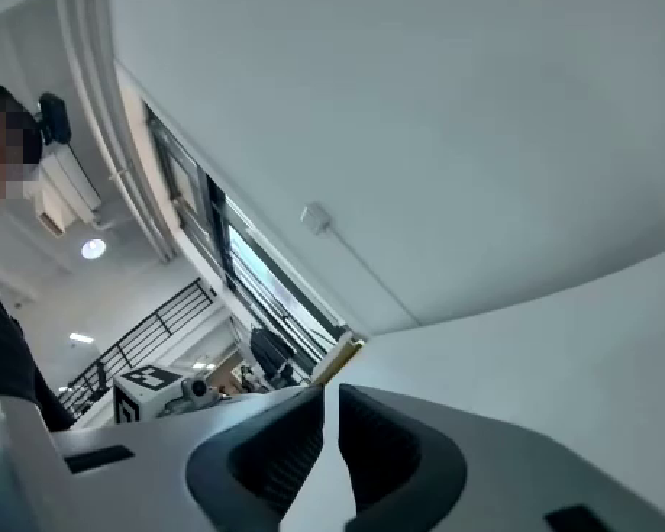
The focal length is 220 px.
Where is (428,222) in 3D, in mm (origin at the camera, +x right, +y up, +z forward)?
(227, 106, 495)

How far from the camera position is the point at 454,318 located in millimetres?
586

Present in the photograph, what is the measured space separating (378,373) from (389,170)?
563mm

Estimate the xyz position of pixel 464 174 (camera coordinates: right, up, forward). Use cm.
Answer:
(25.7, 18.3, 37.9)

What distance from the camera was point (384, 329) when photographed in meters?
0.875

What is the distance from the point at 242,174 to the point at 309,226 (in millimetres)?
460

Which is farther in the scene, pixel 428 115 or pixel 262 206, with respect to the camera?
pixel 262 206

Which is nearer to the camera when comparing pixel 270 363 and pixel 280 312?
pixel 280 312

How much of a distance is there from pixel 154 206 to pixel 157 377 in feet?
15.585

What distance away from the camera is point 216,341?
485.7cm

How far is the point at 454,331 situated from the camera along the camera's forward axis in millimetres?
486

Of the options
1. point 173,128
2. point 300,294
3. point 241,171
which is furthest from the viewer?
point 300,294

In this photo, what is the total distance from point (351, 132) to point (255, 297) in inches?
121.39

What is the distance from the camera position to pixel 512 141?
0.936ft

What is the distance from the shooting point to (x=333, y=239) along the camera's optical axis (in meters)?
0.777

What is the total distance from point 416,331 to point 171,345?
17.206ft

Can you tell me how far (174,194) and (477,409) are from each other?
15.770 feet

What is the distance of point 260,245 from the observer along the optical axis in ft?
6.683

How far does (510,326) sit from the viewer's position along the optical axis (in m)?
0.331

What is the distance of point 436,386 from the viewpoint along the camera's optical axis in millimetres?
370

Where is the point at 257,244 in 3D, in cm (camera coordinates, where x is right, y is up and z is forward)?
(-72.1, 21.3, 204.0)

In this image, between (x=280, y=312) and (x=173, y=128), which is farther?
(x=280, y=312)

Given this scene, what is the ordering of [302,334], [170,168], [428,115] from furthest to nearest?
[170,168] → [302,334] → [428,115]
